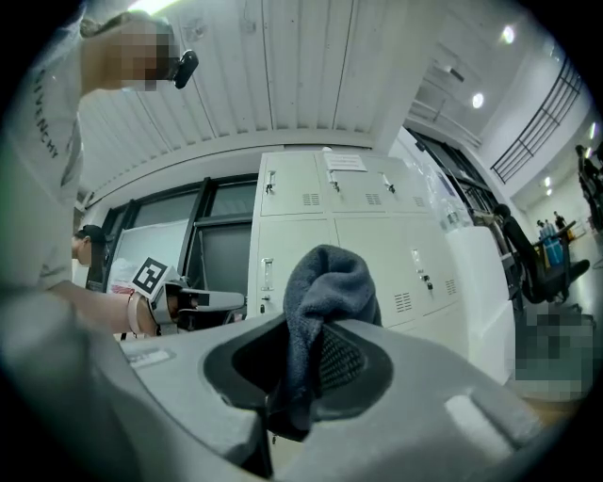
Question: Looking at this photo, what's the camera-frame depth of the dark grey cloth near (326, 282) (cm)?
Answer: It's about 9.3 cm away.

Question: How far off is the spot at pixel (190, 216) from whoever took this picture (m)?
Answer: Approximately 1.370 m.

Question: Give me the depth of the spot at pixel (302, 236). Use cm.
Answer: Its depth is about 52.7 cm.

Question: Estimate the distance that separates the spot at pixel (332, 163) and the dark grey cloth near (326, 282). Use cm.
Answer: Best guess: 77.8 cm.

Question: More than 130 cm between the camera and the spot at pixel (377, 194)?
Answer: no

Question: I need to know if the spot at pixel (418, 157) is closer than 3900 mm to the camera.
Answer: yes

